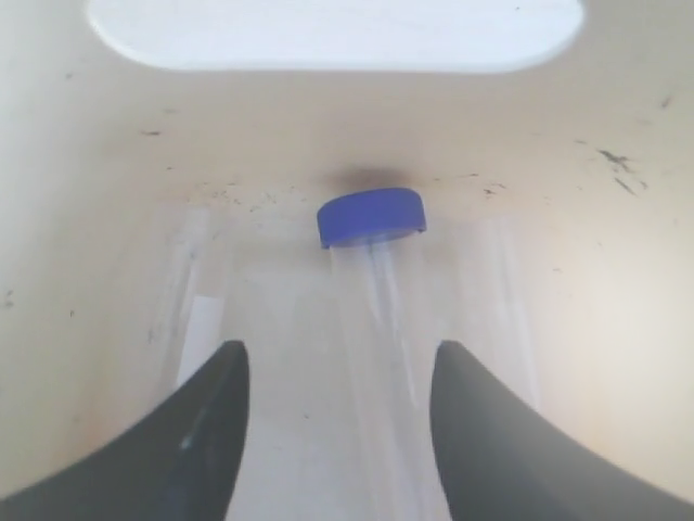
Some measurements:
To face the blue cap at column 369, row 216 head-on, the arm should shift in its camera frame up.
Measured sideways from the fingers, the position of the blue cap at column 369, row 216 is 0.01 metres right.
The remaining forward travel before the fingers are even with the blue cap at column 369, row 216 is 0.06 metres.
